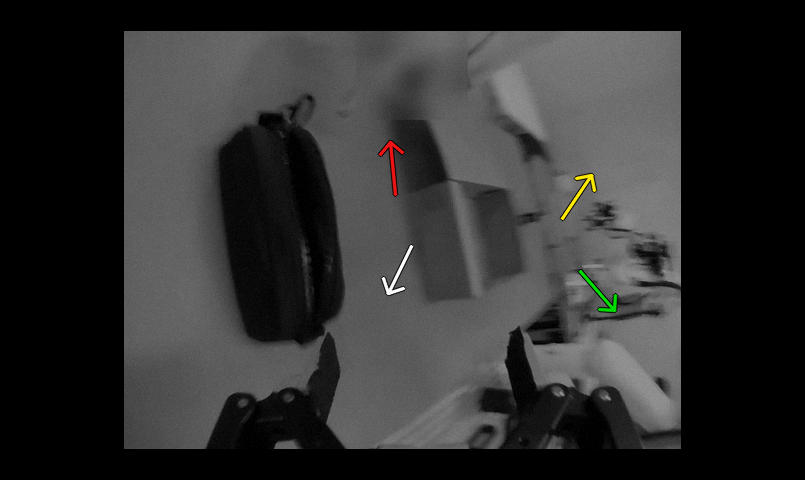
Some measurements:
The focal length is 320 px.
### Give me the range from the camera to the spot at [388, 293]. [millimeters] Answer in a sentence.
I'd say 449 millimetres.

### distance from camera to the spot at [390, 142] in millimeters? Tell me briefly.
Around 520 millimetres.

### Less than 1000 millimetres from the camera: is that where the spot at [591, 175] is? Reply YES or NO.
NO

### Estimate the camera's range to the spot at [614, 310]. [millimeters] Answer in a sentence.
That's 2203 millimetres.

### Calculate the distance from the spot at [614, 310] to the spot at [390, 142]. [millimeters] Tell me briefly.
About 2570 millimetres, straight-line.

